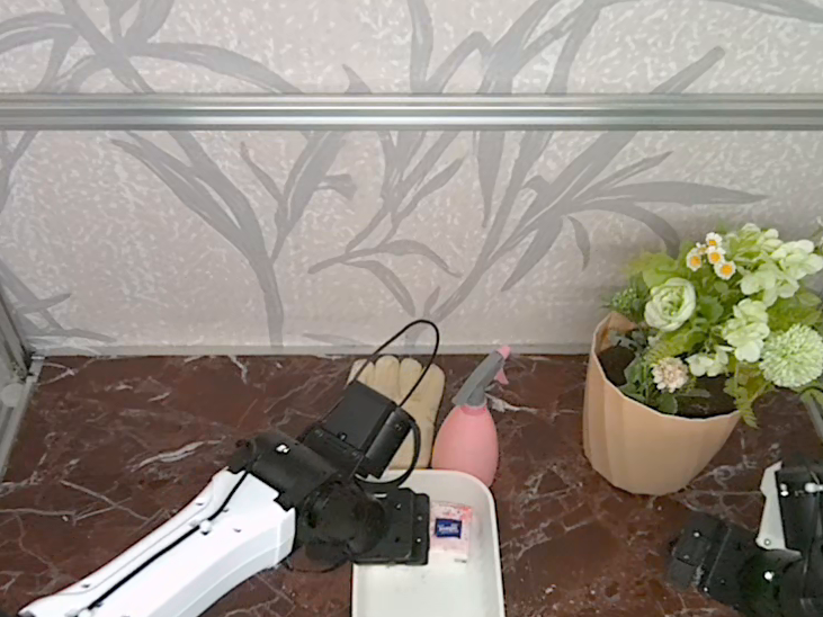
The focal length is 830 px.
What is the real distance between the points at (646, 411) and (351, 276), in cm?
45.9
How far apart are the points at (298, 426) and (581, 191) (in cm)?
48.8
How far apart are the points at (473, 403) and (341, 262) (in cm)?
31.4
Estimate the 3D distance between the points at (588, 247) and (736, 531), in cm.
56.1
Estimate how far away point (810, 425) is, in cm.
115.4
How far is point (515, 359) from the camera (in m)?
1.223
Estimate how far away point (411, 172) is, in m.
1.048
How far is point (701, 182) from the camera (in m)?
1.063
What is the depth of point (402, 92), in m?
0.966
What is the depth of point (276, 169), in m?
1.043
